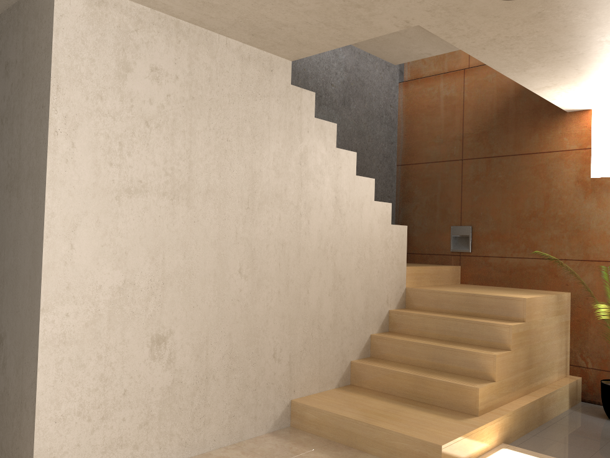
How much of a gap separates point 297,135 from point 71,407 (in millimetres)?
2189

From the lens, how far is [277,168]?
3687 mm

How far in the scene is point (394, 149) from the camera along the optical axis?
241 inches

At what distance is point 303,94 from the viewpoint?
387 cm

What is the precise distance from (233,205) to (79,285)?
106 centimetres

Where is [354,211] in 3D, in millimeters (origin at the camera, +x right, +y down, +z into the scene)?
(388, -138, 4296)

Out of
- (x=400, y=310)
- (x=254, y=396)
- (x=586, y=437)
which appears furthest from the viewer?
(x=400, y=310)

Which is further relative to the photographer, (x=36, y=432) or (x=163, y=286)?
(x=163, y=286)

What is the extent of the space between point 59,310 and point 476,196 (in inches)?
162

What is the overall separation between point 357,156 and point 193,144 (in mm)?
2717

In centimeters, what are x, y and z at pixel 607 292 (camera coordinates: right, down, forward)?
(254, 53, 465)

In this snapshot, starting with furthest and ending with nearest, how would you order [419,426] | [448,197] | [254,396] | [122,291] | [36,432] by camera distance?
[448,197] → [254,396] → [419,426] → [122,291] → [36,432]

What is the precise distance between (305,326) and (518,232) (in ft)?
8.11

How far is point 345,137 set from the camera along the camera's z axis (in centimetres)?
548

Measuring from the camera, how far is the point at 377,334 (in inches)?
176

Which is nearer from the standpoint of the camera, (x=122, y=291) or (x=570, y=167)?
(x=122, y=291)

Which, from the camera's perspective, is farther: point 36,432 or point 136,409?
point 136,409

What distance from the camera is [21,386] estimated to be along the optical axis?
2.68 meters

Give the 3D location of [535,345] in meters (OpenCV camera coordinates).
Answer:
(1.77, 0.90, 4.24)

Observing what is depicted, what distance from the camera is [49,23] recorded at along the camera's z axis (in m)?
2.64

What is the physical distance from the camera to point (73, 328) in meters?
2.68

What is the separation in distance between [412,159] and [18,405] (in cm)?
449

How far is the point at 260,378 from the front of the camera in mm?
3580
